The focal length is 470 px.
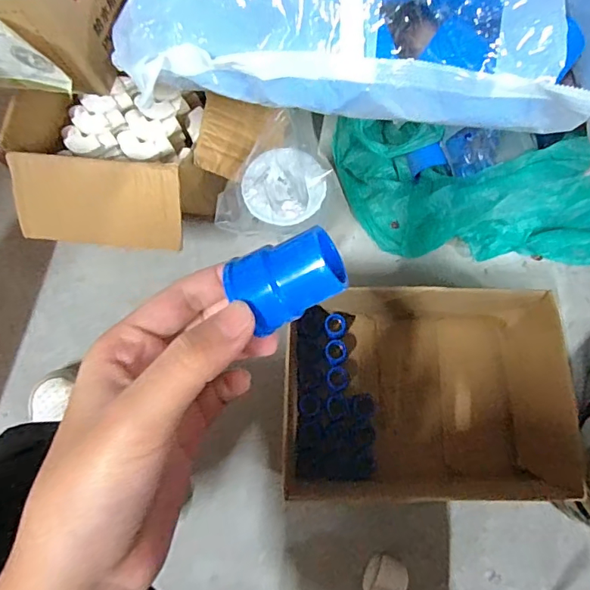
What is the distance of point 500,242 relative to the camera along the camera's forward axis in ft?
1.949

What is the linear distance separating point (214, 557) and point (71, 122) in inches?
22.94

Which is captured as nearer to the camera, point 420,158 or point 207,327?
point 207,327

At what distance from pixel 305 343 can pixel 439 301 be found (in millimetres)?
179

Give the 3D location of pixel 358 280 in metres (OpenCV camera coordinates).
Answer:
(0.093, -0.025, 0.667)

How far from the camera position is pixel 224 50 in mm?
283

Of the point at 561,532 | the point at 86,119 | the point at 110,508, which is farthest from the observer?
the point at 86,119

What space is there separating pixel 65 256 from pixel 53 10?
17.92 inches

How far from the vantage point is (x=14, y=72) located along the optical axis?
1.076 ft

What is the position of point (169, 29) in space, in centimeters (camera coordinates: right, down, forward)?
(-7.7, -16.6, 27.9)

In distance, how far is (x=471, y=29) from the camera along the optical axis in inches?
10.67

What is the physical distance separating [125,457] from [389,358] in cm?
51.4

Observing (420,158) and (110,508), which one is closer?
(110,508)

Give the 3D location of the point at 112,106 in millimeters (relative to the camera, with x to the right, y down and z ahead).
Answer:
(-251, -266, 644)

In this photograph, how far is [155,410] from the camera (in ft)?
0.498

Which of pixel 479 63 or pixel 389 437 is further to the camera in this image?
pixel 389 437

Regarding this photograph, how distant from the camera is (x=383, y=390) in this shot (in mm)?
625

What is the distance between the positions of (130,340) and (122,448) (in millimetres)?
49

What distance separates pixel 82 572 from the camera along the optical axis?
6.15 inches

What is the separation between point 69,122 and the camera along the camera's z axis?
2.107ft

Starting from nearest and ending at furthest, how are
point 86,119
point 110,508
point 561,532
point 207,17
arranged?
point 110,508
point 207,17
point 561,532
point 86,119

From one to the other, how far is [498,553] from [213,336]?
57.3 centimetres

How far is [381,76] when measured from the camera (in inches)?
11.35
